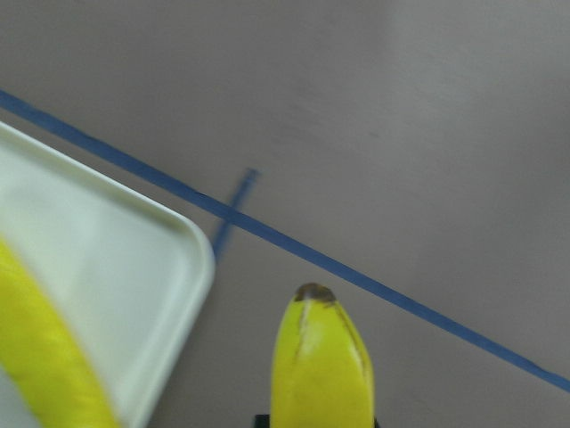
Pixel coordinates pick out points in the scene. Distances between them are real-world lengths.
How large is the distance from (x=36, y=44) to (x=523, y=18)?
1.295 feet

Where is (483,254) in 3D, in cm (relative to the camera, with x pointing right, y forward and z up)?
(16.1, 33.7, -3.1)

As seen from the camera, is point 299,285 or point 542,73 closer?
point 299,285

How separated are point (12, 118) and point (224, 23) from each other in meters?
0.15

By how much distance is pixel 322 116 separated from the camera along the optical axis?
310mm

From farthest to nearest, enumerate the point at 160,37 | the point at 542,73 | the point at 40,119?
1. the point at 542,73
2. the point at 160,37
3. the point at 40,119

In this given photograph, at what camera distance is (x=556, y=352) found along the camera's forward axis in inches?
13.73

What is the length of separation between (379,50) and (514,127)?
138mm

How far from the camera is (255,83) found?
298 mm

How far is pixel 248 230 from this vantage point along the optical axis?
286mm

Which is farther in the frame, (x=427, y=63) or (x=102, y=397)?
(x=427, y=63)

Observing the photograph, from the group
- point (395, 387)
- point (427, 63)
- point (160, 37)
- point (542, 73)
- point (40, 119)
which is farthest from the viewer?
point (542, 73)

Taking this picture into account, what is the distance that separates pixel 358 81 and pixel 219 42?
108mm

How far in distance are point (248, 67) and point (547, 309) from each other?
0.32 metres

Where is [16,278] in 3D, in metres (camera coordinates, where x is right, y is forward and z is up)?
(-0.139, 0.214, -0.032)

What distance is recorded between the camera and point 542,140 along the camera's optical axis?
0.36 meters

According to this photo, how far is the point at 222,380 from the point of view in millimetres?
273

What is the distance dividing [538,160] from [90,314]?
0.37 meters

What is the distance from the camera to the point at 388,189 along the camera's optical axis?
1.048 ft

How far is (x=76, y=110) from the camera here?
265 millimetres

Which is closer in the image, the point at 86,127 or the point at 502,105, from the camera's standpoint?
the point at 86,127

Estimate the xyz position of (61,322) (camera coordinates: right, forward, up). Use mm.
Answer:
(-120, 222, -57)

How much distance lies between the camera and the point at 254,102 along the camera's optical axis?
0.30 meters
